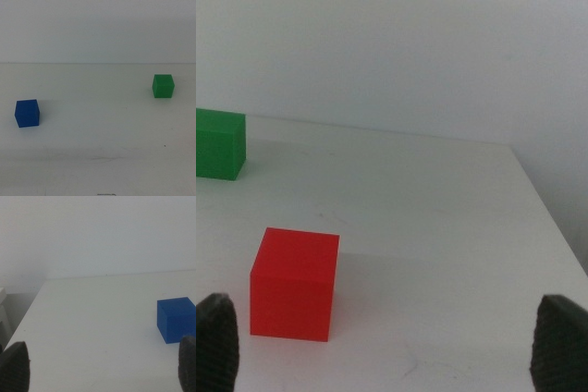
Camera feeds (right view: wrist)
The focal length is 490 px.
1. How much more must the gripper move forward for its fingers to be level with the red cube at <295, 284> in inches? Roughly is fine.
6
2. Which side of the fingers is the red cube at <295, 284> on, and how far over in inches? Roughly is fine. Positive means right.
-2
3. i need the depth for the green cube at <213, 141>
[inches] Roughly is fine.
19
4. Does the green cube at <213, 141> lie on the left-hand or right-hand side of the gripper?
left
